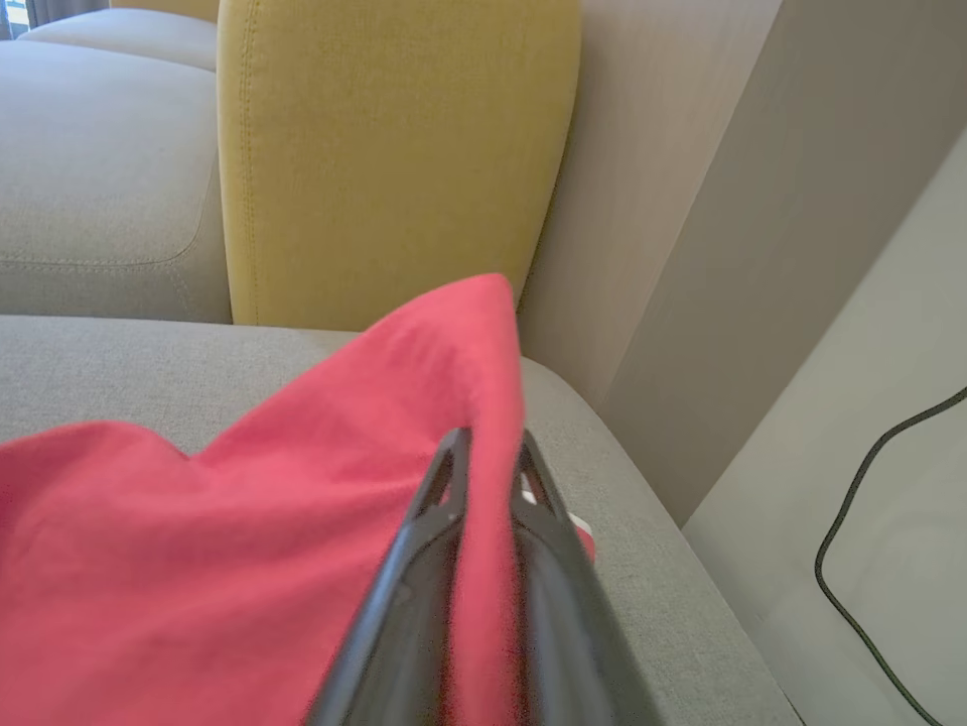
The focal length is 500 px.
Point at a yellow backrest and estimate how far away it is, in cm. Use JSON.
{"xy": [397, 99], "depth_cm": 38.5}
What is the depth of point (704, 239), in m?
0.375
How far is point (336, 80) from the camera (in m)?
0.367
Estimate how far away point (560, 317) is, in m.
0.507
